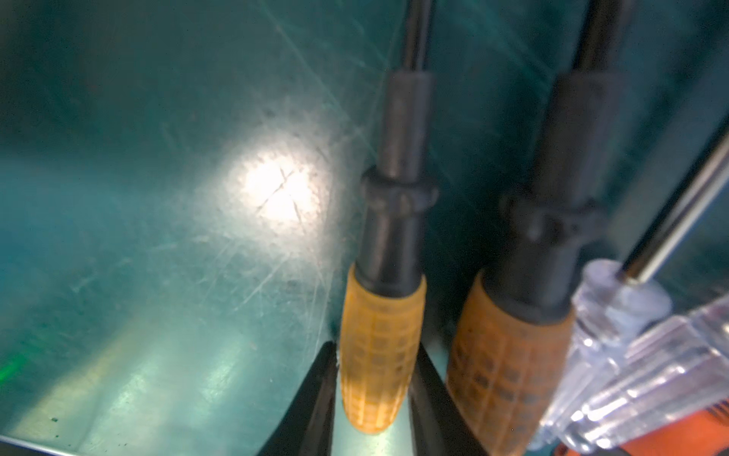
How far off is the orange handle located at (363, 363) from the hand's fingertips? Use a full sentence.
The gap between the jaw tips and the orange handle located at (363, 363) is about 2.7cm.
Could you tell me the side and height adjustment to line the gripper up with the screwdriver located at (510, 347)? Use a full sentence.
In the wrist camera view, aligning the jaws with the screwdriver located at (510, 347) takes a move of 2.9cm to the right and 3.7cm up.
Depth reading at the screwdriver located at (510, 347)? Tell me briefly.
The depth of the screwdriver located at (510, 347) is 5.9cm.
